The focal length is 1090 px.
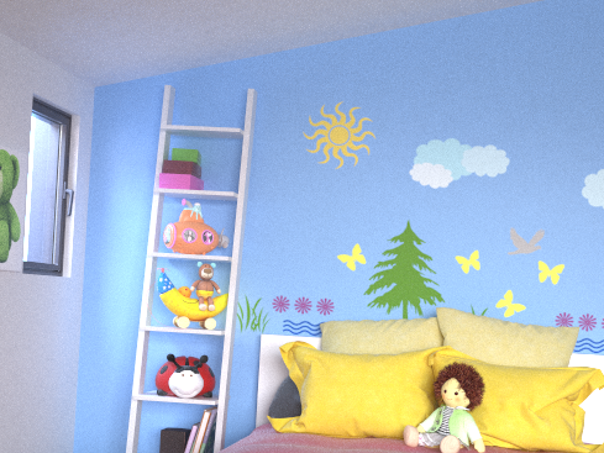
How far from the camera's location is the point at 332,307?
4708 millimetres

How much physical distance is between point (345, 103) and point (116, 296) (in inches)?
51.6

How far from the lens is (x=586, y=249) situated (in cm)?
456

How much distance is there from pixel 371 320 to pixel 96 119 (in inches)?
60.0

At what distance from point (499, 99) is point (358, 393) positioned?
1487 millimetres

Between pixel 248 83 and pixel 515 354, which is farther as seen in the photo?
pixel 248 83

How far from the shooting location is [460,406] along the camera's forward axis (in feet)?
12.4

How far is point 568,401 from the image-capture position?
3.99m

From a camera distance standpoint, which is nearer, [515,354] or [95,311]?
[515,354]

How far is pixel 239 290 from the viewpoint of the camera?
15.7ft

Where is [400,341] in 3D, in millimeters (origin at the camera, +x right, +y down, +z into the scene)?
(394, 458, 4333)

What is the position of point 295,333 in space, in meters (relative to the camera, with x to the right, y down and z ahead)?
(-0.03, 0.47, 4.73)

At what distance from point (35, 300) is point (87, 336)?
54 cm

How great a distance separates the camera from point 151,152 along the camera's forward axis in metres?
4.89

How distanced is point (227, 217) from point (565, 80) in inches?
61.4

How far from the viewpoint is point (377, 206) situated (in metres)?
4.71

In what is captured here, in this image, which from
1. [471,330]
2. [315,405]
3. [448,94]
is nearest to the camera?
[315,405]

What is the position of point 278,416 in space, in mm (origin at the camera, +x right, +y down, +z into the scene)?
(-93, 753, 4309)

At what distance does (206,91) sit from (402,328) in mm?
1374

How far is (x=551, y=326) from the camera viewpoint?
14.4ft

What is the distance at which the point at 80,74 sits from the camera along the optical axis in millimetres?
4714

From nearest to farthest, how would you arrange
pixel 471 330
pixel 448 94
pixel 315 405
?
pixel 315 405
pixel 471 330
pixel 448 94

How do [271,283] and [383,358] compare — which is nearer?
[383,358]
